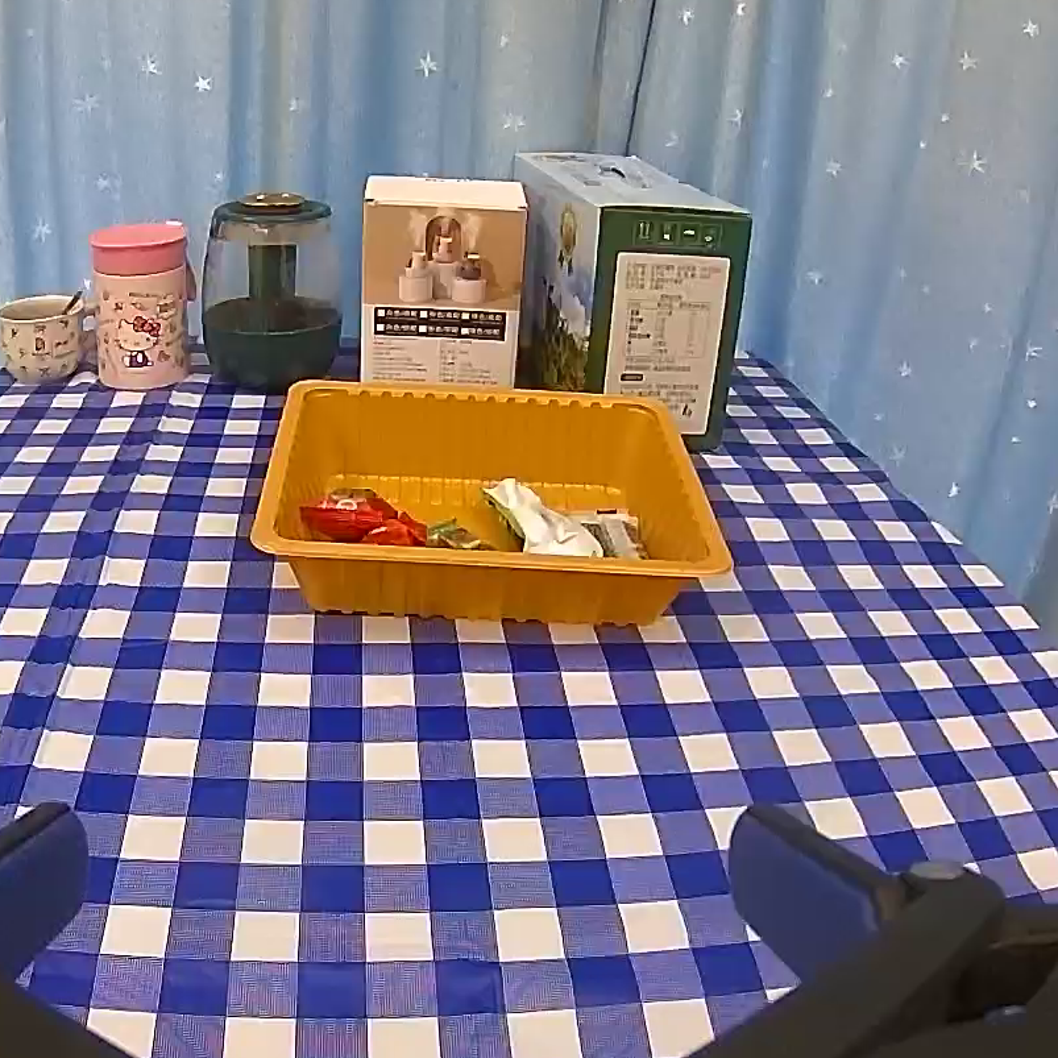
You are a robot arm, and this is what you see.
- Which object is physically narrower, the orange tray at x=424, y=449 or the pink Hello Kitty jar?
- the pink Hello Kitty jar
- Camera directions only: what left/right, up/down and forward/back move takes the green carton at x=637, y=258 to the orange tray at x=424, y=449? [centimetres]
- 16.0 centimeters to the left, 14.7 centimeters down, 1.2 centimeters forward
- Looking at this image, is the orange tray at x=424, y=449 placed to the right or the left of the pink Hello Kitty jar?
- right
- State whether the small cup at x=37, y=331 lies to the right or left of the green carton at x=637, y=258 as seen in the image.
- left
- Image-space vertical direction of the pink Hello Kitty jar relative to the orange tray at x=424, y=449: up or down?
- up
